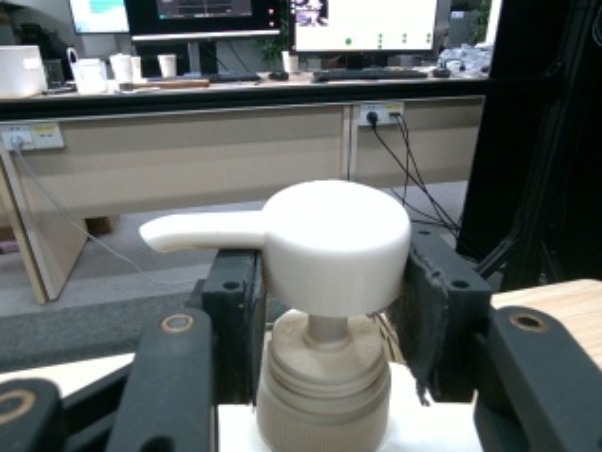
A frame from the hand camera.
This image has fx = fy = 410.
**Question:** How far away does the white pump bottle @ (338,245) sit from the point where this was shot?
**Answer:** 0.08m.

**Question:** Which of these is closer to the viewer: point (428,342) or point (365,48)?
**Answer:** Point (428,342).

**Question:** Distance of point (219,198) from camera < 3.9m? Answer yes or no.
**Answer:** Yes.

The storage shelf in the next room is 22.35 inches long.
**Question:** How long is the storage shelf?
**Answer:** The storage shelf is 22.35 inches long.

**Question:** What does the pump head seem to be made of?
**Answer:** White plastic

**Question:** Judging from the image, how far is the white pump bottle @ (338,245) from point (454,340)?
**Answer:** 0.03m.

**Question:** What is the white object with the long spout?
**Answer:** It is the pump top of a dispenser bottle.

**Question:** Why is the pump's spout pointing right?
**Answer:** The spout actually points to the left.

